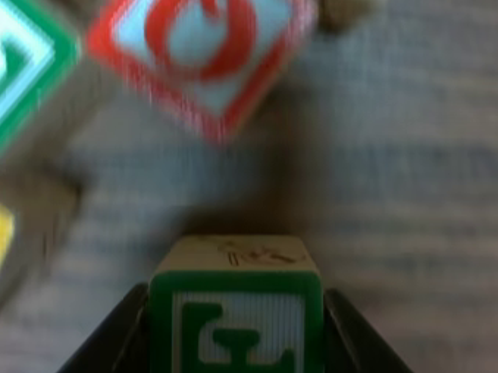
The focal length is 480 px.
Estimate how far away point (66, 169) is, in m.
0.113
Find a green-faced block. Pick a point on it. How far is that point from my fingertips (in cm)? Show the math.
Where the fingertips would meet: at (235, 314), depth ≈ 9.5 cm
Green-faced block: at (235, 287), depth ≈ 7.9 cm
Forward = object depth - fingertip depth = 7.9 - 9.5 = -1.6 cm
Right of the fingertips ≈ 0.0 cm
Down from the fingertips ≈ -1.0 cm
Total distance = √(forward² + right² + down²) = √((-1.6)² + 0.0² + (-1.0)²) = 1.9 cm
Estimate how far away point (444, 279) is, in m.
0.110
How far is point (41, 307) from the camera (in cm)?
11.5
